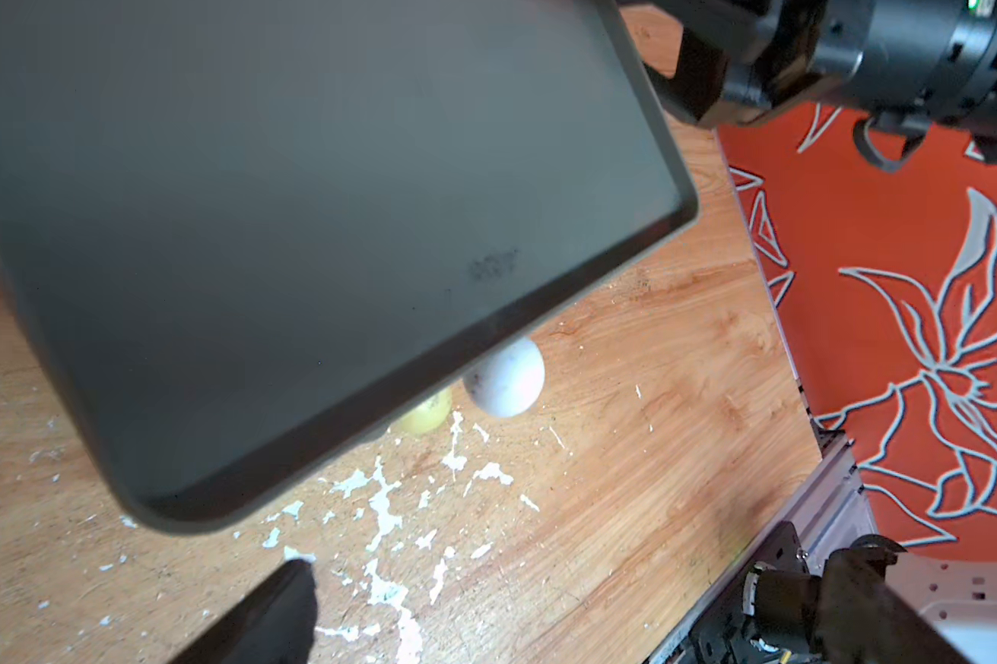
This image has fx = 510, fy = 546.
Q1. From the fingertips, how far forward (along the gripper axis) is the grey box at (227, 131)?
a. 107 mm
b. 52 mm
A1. b

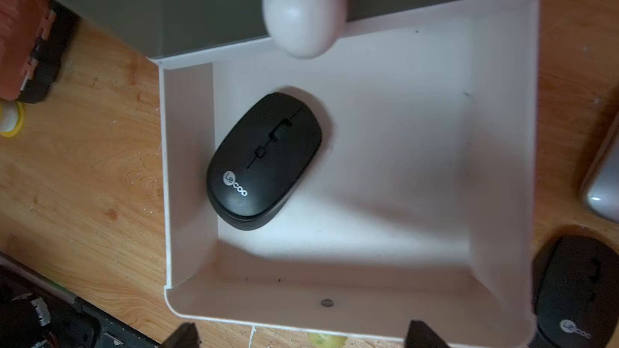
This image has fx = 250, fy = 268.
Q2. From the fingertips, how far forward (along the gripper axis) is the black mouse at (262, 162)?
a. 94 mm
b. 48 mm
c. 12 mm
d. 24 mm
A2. a

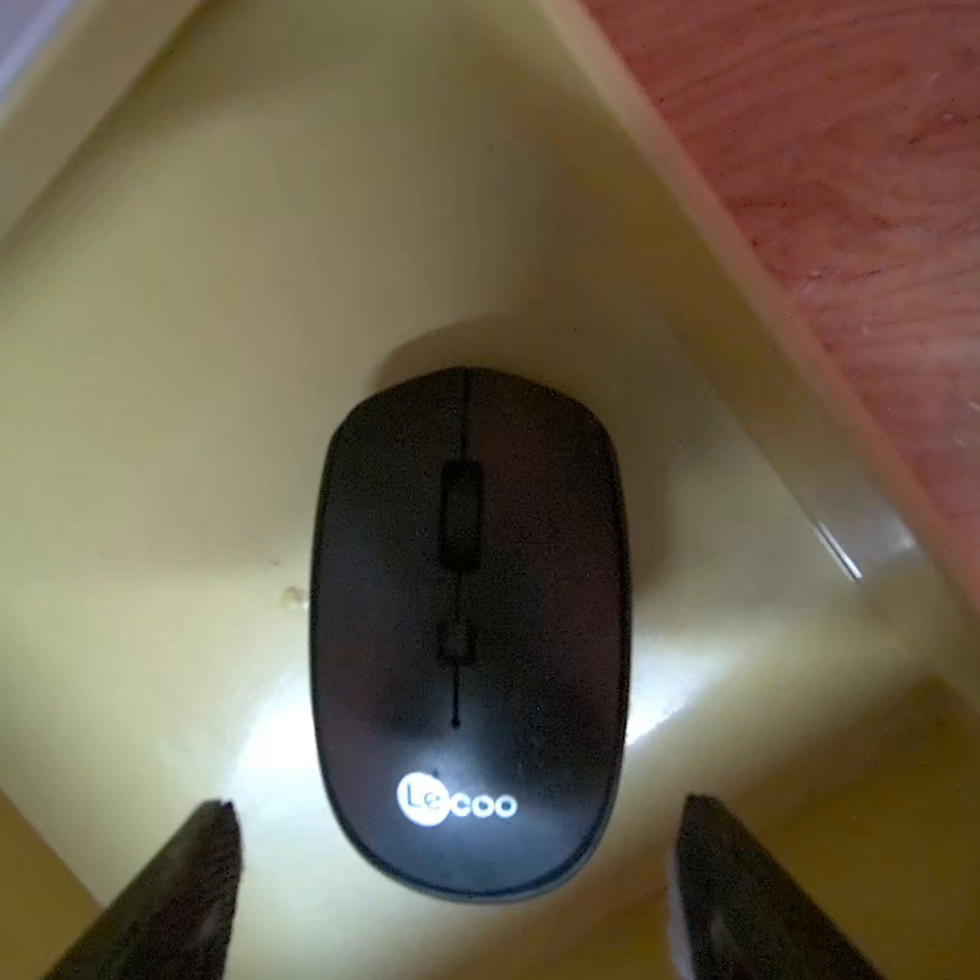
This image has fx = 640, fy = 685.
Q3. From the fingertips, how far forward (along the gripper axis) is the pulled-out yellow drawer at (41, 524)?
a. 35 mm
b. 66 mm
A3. b

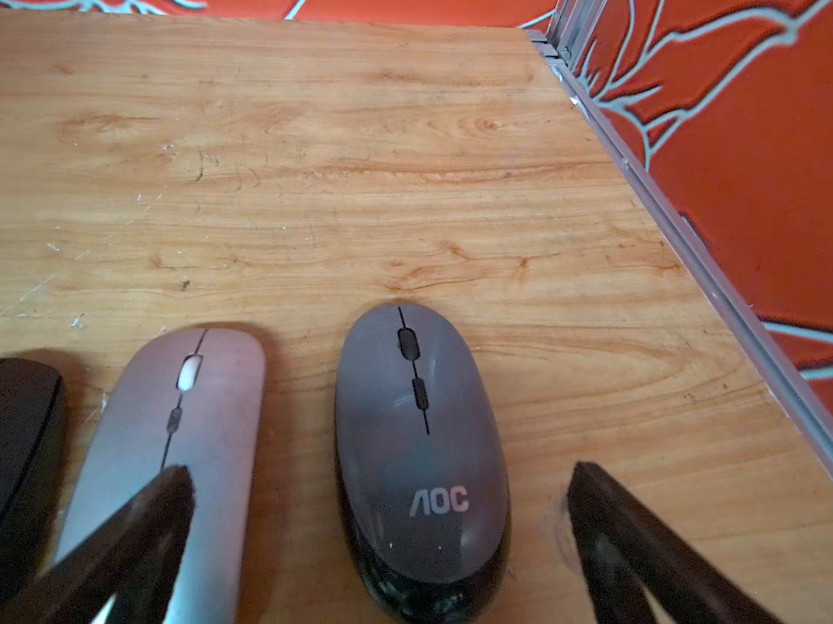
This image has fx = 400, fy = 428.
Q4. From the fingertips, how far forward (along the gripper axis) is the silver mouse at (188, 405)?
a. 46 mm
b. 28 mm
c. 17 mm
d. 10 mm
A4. a

